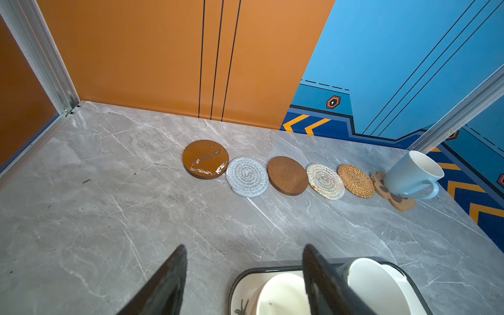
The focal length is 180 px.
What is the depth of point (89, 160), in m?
0.36
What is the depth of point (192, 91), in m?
0.50
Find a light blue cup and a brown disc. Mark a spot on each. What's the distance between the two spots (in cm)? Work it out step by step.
Light blue cup: at (415, 173), depth ≈ 43.5 cm
Brown disc: at (205, 156), depth ≈ 42.2 cm
Gap across the image ≈ 51.7 cm
Depth gap = 43.5 - 42.2 = 1.3 cm
Distance = √(gap across the image² + depth gap²) = √(51.7² + 1.3²) = 51.7 cm
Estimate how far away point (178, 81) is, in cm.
47.9
